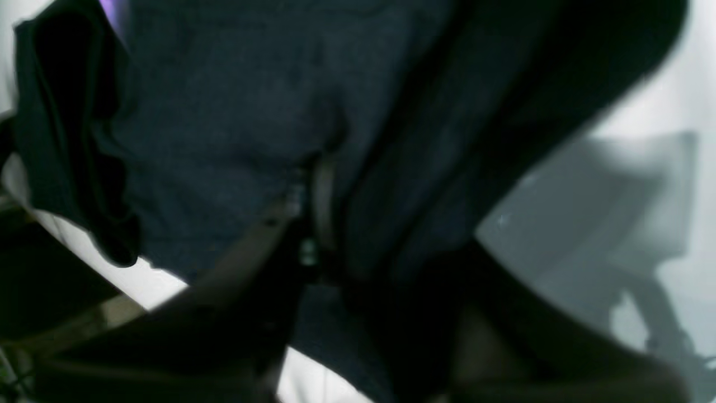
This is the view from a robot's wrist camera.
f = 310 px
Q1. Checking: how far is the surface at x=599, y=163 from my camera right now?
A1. 3.1 inches.

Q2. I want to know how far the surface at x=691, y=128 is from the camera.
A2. 2.7 inches.

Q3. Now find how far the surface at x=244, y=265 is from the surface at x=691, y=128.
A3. 4.2 inches.

